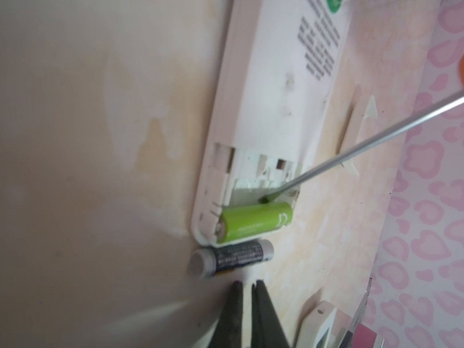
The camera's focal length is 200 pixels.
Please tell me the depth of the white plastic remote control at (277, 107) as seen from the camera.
Close to 6.7 cm.
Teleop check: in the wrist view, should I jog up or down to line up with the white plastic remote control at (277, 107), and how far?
About 7.7 cm up.
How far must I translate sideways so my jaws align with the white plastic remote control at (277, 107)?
1.1 cm right, more or less.
